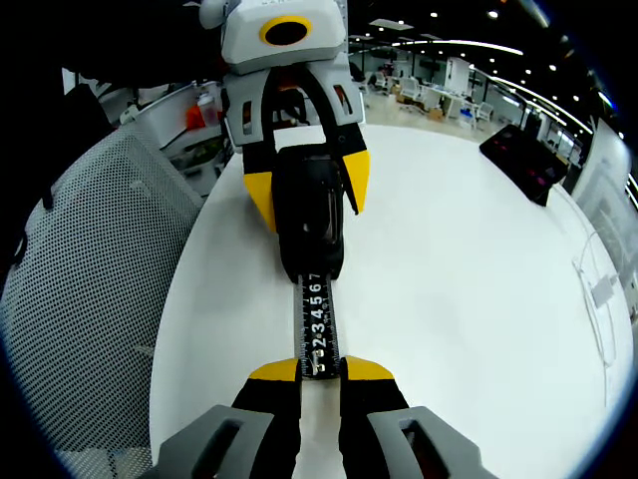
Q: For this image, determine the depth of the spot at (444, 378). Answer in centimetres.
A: Its depth is about 11.0 centimetres.
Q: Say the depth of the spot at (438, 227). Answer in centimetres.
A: 19.9 centimetres.
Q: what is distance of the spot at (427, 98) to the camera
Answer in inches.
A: 107.3 inches or so.
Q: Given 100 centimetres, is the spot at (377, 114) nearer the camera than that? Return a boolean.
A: false
